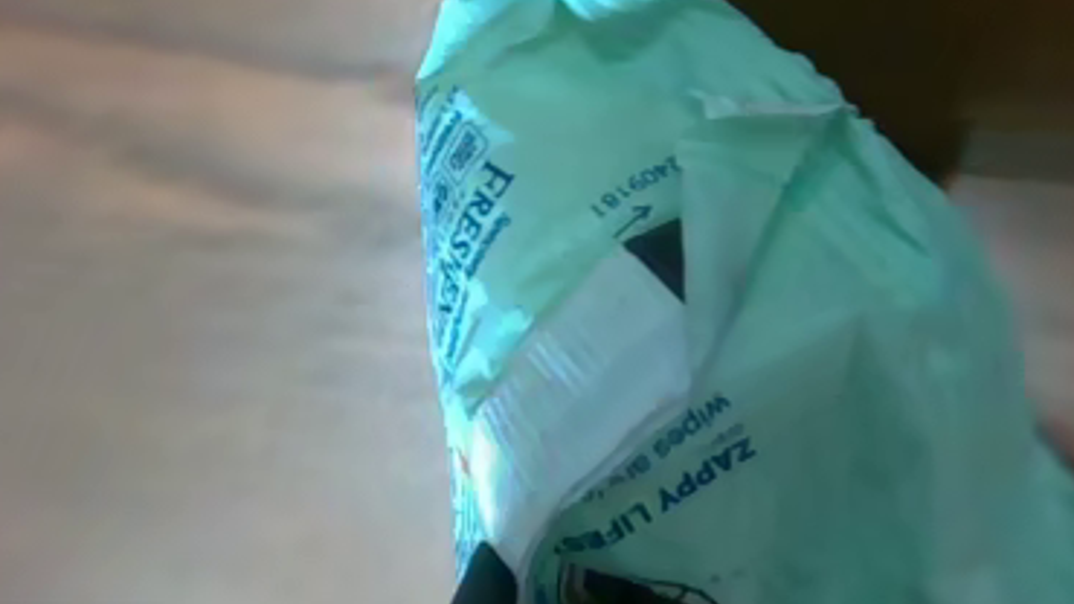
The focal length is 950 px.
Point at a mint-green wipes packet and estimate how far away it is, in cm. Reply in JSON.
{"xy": [738, 402], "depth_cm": 7.4}
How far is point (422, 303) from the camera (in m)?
0.123
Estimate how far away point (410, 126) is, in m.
0.106
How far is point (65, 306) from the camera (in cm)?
14.9
